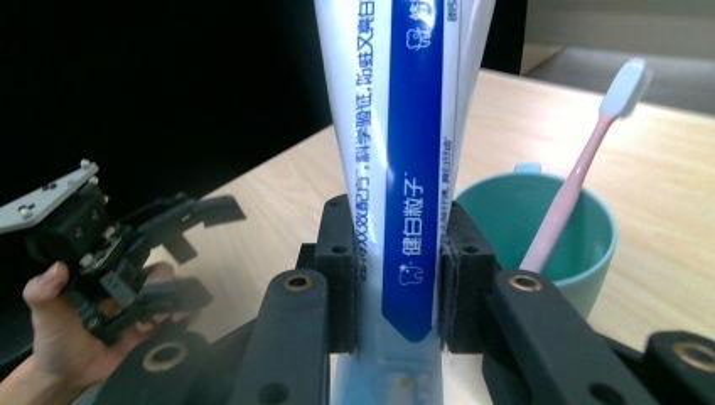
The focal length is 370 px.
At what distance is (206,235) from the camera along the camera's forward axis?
439mm

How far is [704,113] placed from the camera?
1189 millimetres

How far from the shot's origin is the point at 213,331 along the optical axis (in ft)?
1.066

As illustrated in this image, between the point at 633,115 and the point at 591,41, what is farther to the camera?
the point at 591,41

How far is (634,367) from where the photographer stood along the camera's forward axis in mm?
61

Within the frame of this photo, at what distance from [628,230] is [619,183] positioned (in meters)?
0.059

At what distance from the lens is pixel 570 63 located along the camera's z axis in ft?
5.414

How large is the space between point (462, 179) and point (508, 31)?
3.498 feet

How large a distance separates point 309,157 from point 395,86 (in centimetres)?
44.6

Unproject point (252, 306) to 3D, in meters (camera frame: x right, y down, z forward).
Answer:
(-0.096, 0.095, 0.335)

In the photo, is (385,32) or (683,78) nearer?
(385,32)

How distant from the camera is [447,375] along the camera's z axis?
0.802 feet

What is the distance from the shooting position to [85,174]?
25.6 cm

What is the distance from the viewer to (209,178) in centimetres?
90.3

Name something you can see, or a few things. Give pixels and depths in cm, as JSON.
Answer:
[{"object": "tube", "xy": [405, 184], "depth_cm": 7.8}, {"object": "pink toothbrush", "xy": [582, 172], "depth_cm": 19.9}]

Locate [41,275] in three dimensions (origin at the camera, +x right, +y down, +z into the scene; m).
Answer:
(-0.214, 0.050, 0.246)

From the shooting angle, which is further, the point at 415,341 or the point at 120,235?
the point at 120,235
